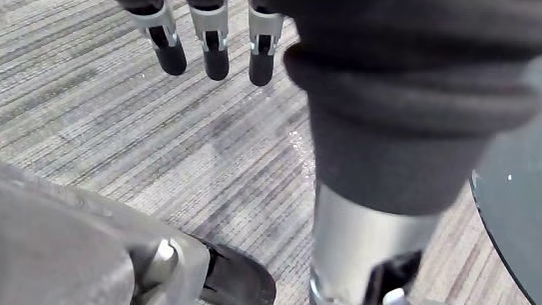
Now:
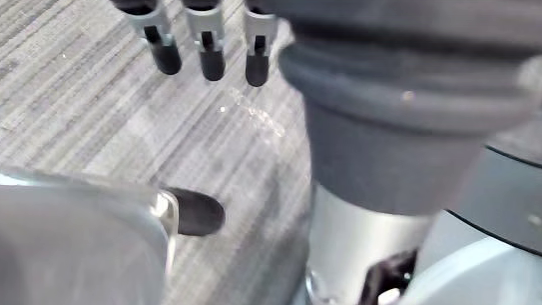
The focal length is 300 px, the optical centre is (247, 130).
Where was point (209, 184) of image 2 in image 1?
[259, 249]
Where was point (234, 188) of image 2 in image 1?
[286, 263]
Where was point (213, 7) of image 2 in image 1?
on the gripper
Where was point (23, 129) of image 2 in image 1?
[81, 142]
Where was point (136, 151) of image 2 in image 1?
[189, 193]
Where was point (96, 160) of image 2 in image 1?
[145, 194]
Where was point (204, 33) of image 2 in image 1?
on the gripper
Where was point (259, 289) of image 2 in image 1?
out of view
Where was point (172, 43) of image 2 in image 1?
on the gripper
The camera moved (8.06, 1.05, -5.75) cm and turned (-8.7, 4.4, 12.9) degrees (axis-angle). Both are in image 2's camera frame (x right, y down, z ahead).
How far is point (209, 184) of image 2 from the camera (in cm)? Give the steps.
Same point in image 1: (259, 249)
Lens distortion: small
With the camera's turn undone = (259, 249) rotated by (8.7, -4.4, -12.9) degrees = (256, 196)
Shift in x = 256 − 209 = 47 px
Pixels from centre = 256 − 247 = 9 px
Depth = (focal length × move right − pixels from centre × move ahead) ÷ shift = (300 × 8.06 − 9 × (-5.75)) ÷ 47 = (2418 − (-51.75)) ÷ 47 = 2469.75 ÷ 47 = 52.5 cm
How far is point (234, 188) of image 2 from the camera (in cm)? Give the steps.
Same point in image 1: (286, 263)
Lens distortion: small
With the camera's turn undone = (286, 263) rotated by (8.7, -4.4, -12.9) degrees = (284, 202)
Shift in x = 284 − 234 = 50 px
Pixels from centre = 284 − 247 = 37 px
Depth = (focal length × move right − pixels from centre × move ahead) ÷ shift = (300 × 8.06 − 37 × (-5.75)) ÷ 50 = (2418 − (-212.75)) ÷ 50 = 2630.75 ÷ 50 = 52.6 cm
